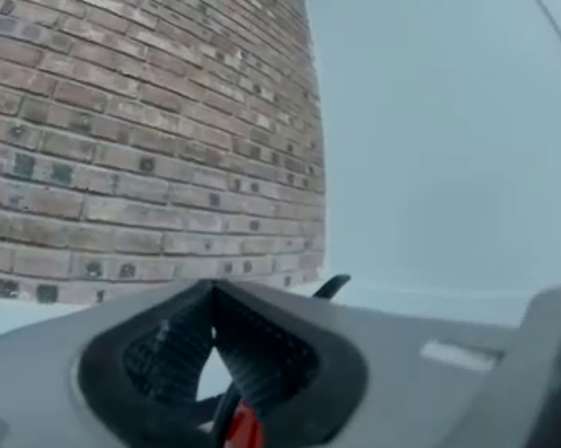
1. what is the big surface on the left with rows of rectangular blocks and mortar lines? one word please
wall
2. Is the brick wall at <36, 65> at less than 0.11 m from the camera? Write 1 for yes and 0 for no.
0
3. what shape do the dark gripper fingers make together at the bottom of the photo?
an upside-down v
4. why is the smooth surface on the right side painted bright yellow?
it isn't yellow, it's a pale bluish colour.
